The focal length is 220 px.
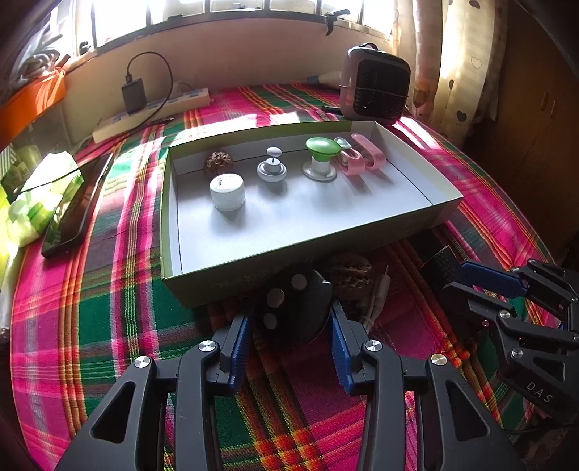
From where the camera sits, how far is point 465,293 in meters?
0.105

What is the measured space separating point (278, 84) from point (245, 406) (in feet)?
2.060

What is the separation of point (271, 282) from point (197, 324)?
53mm

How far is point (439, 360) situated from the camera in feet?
0.206

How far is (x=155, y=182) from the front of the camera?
197 mm

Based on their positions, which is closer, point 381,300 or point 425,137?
point 381,300

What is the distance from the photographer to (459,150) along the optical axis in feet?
1.070

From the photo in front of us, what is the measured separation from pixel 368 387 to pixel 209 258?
0.122 metres

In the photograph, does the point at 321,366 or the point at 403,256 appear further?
the point at 403,256

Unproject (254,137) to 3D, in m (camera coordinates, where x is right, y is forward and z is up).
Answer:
(-0.035, 0.201, 0.108)

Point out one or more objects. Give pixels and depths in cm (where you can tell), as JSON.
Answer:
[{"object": "tissue pack", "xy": [39, 195]}, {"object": "open cardboard box", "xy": [289, 253], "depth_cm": 11.4}, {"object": "small heater", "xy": [376, 87], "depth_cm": 26.0}, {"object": "white jar", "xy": [227, 192], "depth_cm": 15.8}, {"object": "grey knob", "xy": [271, 168], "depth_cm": 18.3}, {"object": "charger", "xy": [134, 96], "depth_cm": 27.5}]

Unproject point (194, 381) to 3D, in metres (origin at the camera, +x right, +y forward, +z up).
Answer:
(-0.031, 0.058, -0.044)

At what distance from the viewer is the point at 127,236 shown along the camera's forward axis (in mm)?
154

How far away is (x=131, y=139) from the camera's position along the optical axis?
27.1 cm

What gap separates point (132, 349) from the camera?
104mm

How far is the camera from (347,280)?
0.115 m

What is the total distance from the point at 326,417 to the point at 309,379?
2.4 centimetres

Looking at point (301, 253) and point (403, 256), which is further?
point (403, 256)
